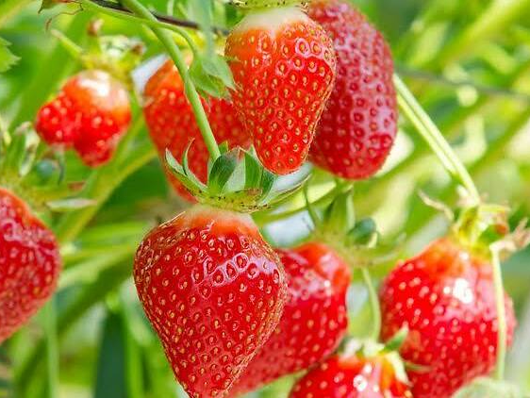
[request] distance camera the green calyx @ (28, 172)
Measure in centimetres.
[reply] 42.4
[request] how far is it the hairy stem @ (372, 305) to pixel (294, 309)
Measure in centimetres.
[reply] 2.0
[request] Estimate the camera's range to pixel (481, 215). Measure in centimetres.
[reply] 43.8
[request] distance from camera to the thin stem @ (499, 315) in centimetres?
[reply] 42.6
[request] What distance is the hairy stem @ (372, 305) from the camera at in centimetres?
[reply] 43.0
[request] What's the camera's distance to pixel (294, 309) in centimetres?
[reply] 42.2
[request] How far is pixel (419, 288) from me, looking through this camera in centimetres?
[reply] 43.8
[request] Depth estimate for pixel (131, 74), please. Measure in centimetres.
[reply] 44.7
